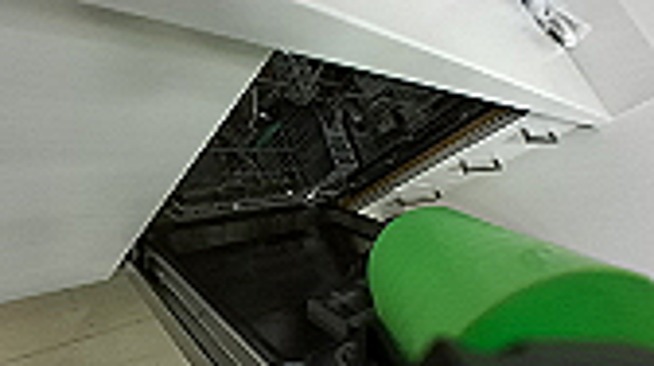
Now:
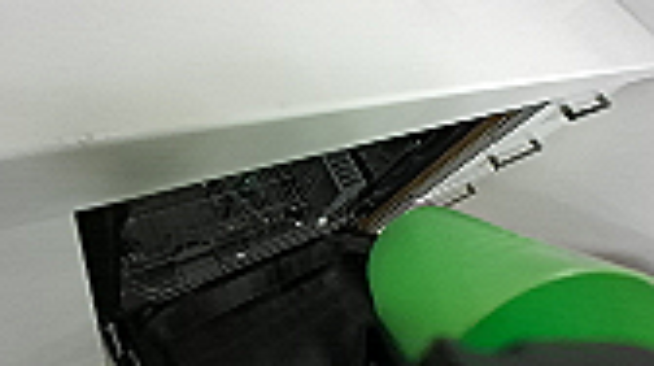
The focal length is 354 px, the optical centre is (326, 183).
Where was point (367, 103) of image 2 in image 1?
[433, 47]
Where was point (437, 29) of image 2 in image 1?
[464, 28]
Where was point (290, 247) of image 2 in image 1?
[277, 206]
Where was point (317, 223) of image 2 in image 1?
[306, 193]
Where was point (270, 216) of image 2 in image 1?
[268, 178]
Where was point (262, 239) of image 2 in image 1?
[256, 195]
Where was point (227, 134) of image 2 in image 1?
[380, 35]
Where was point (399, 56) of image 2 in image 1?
[446, 33]
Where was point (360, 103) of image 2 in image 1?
[430, 45]
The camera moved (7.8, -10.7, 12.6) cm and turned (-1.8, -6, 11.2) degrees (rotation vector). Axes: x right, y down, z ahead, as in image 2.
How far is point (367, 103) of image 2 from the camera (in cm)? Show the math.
Match in image 1: (433, 47)
Lens distortion: small
Corrected for the turn = (433, 47) rotated by (1.8, 6, -11.2) degrees = (445, 6)
Parallax in y = 6 − 103 = -97 px
Pixels from centre = 6 − 183 = -177 px
Depth = (focal length × move down − pixels from centre × move ahead) / parallax = (354 × (-10.7) − (-177) × 12.6) / (-97) = (-3787.8 − (-2230.2)) / (-97) = -1557.6 / (-97) = 16.1 cm
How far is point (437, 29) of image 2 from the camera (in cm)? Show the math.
Match in image 1: (464, 28)
Lens distortion: small
Corrected for the turn = (464, 28) rotated by (1.8, 6, -11.2) degrees = (474, -22)
Parallax in y = -22 − 29 = -51 px
Pixels from centre = -22 − 183 = -205 px
Depth = (focal length × move down − pixels from centre × move ahead) / parallax = (354 × (-10.7) − (-205) × 12.6) / (-51) = (-3787.8 − (-2583)) / (-51) = -1204.8 / (-51) = 23.6 cm
